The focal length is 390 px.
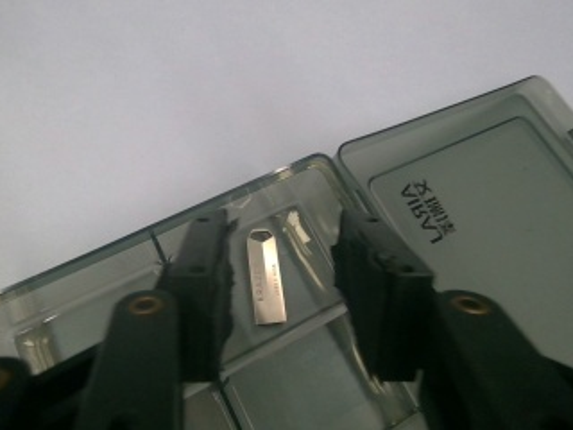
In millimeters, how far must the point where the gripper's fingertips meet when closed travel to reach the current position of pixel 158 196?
74

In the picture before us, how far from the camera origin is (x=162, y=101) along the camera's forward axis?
0.582 feet

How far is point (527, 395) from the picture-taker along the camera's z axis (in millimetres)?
51

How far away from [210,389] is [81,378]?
0.279ft

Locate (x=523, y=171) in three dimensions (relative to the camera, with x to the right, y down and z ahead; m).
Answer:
(0.108, -0.020, 0.189)

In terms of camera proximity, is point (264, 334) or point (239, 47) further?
point (239, 47)

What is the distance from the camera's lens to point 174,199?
163 millimetres

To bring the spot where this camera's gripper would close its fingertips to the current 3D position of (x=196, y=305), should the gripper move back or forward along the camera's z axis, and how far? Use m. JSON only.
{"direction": "back", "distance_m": 0.039}

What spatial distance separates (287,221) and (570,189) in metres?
0.134

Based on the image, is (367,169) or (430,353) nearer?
(430,353)

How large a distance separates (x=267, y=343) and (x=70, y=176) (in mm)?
107

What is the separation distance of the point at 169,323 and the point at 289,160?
4.96 inches

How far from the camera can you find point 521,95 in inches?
7.77

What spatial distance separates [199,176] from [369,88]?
0.099m

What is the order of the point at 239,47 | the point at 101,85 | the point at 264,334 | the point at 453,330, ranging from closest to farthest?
the point at 453,330
the point at 264,334
the point at 101,85
the point at 239,47

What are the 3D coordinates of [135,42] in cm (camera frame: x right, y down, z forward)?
(-7.5, -8.5, 18.5)

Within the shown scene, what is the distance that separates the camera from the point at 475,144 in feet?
0.602

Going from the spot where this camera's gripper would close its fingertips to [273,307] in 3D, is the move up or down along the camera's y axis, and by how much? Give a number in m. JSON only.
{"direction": "down", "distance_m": 0.028}

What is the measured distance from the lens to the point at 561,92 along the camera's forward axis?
223 mm

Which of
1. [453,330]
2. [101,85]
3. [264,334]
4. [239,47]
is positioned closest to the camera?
[453,330]

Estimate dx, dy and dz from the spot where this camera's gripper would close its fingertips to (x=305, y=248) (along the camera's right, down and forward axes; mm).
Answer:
(9, 5, 53)

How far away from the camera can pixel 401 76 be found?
20.8cm

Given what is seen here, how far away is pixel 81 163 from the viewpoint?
0.524 feet

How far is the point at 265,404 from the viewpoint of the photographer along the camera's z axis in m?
0.143

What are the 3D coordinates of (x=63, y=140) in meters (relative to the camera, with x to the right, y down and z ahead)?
(-0.098, -0.033, 0.162)

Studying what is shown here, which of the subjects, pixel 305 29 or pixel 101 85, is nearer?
pixel 101 85
